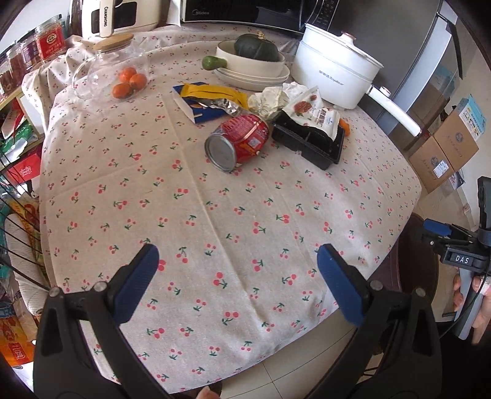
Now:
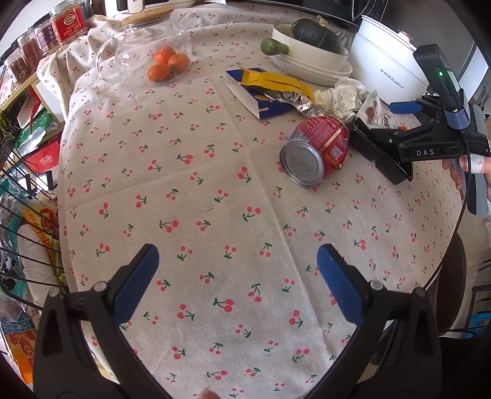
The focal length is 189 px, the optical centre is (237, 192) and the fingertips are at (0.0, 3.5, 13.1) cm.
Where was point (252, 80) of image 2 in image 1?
[188, 92]
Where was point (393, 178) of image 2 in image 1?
[320, 163]
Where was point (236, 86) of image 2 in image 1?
[179, 98]
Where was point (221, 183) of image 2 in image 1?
[159, 172]
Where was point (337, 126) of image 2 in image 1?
[256, 121]
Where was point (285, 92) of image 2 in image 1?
[217, 100]
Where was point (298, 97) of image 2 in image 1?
[227, 103]
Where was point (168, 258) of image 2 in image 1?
[118, 228]
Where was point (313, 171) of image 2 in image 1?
[229, 158]
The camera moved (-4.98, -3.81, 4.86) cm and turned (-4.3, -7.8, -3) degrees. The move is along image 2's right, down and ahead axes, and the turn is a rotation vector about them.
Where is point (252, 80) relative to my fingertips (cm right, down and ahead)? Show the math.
In image 1: (188, 92)
Lens distortion: too large to triangulate
Depth ≈ 20.5 cm
Right of the camera ≈ 1.8 cm
Down from the camera ≈ -13.9 cm
From the fingertips = (right, down, depth) − fingertips = (1.8, -13.9, 20.5) − (0.0, 3.5, 13.1) = (1.8, -17.4, 7.4) cm
Would closing now pinch that exact spot? no
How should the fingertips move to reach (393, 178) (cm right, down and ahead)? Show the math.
In image 1: (320, 163)
Lens distortion: too large to triangulate
Depth ≈ 19.0 cm
Right of the camera ≈ 21.1 cm
Down from the camera ≈ -1.9 cm
From the fingertips = (right, down, depth) − fingertips = (21.1, -1.9, 19.0) − (0.0, 3.5, 13.1) = (21.1, -5.4, 5.9) cm
Would closing now pinch that exact spot? no
